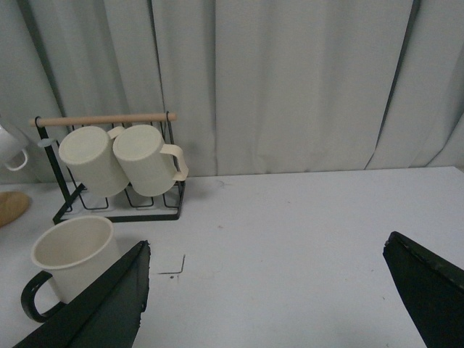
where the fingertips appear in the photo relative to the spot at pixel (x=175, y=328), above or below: above
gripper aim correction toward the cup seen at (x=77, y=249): 0.227 metres to the left, 0.222 metres down
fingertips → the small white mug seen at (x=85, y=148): 0.402 metres
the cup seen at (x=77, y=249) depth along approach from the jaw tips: 0.223 metres
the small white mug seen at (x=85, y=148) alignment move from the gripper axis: 0.227 metres to the left, 0.107 metres down
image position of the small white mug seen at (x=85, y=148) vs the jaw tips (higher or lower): higher
